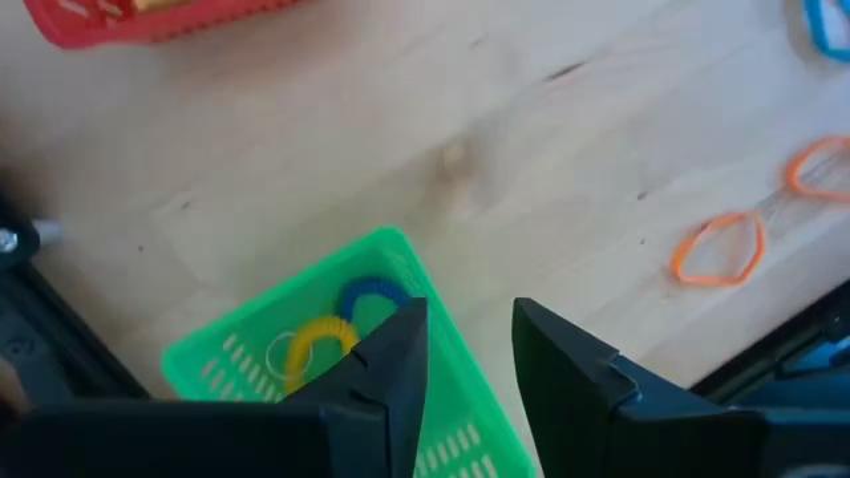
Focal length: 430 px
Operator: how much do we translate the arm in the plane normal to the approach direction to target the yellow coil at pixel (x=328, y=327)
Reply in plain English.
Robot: The alignment correction needed for the yellow coil at pixel (x=328, y=327) in the gripper's frame is 64 millimetres left and 64 millimetres down.
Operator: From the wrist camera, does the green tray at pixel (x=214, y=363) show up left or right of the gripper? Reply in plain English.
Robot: To grasp the green tray at pixel (x=214, y=363), the jaws have to slide left.
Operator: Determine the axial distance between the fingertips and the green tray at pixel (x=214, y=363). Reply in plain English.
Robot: Looking down the gripper's axis, the fingertips are behind the green tray at pixel (x=214, y=363) by 71 millimetres.
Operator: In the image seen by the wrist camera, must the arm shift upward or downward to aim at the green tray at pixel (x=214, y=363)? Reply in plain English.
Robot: Judging by the wrist camera, the tool tip reaches alignment with the green tray at pixel (x=214, y=363) by moving down.
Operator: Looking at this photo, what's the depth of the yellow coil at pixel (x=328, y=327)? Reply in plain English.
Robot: By my estimate, the yellow coil at pixel (x=328, y=327) is 227 millimetres from the camera.
